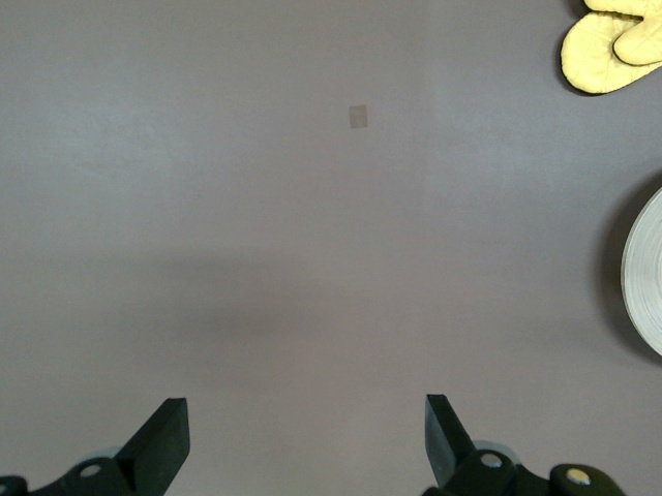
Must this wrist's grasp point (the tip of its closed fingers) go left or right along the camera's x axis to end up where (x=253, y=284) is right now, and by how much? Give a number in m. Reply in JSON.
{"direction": "left", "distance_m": 0.107}

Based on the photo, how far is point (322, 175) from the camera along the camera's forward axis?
21.85 inches

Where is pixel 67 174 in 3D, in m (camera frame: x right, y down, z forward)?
(-0.390, -0.115, 0.581)

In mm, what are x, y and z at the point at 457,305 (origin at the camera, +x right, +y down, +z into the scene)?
(175, 75, 569)

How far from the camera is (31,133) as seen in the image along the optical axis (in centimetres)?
57.6

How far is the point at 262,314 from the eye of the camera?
1.939 ft

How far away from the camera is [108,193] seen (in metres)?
0.58

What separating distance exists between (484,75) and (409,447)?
0.54 meters

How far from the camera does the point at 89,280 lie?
0.60 meters

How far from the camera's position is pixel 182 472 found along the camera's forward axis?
0.64m

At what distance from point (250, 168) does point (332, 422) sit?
0.40 meters

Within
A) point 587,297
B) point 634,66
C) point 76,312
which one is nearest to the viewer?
point 634,66

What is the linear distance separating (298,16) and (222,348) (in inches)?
18.95

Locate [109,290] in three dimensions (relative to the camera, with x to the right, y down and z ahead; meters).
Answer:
(-0.341, 0.058, 0.603)

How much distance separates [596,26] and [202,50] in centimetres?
50.7

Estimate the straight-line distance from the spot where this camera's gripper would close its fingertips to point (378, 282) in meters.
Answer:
0.41

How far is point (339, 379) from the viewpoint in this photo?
1.960 feet

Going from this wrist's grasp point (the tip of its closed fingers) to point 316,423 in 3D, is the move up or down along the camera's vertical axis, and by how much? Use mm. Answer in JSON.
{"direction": "down", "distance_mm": 199}

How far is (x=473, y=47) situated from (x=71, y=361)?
0.75m

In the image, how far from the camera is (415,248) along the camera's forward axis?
56.0cm

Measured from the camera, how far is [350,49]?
530mm

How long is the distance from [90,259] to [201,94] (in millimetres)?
297

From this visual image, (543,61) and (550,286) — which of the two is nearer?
(543,61)

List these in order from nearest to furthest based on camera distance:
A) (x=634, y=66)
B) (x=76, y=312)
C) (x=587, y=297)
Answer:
1. (x=634, y=66)
2. (x=587, y=297)
3. (x=76, y=312)

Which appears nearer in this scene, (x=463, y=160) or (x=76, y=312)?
(x=463, y=160)

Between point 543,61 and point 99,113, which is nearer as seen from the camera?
point 543,61

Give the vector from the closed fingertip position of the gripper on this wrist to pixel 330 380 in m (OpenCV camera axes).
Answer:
(0.005, 0.130, 0.434)
